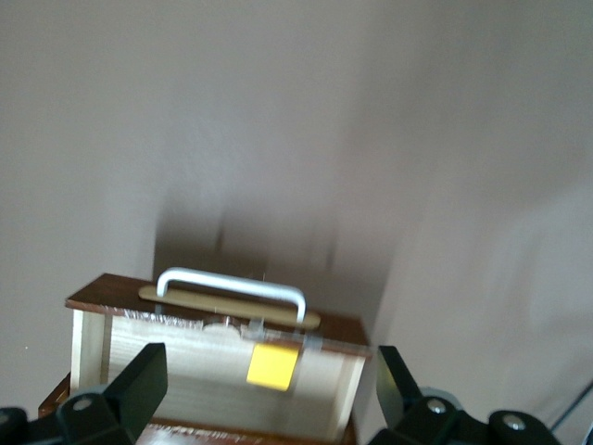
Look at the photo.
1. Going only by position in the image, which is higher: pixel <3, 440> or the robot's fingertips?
The robot's fingertips
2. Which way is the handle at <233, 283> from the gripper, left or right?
Left
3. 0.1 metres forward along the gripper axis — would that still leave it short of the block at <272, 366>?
Yep
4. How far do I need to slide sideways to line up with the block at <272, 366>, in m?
Left: 0.017 metres
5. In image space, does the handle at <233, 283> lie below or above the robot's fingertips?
Above
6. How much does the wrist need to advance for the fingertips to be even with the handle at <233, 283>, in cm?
Around 23.3 centimetres
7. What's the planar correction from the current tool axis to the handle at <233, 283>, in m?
Left: 0.060 metres and down: 0.033 metres
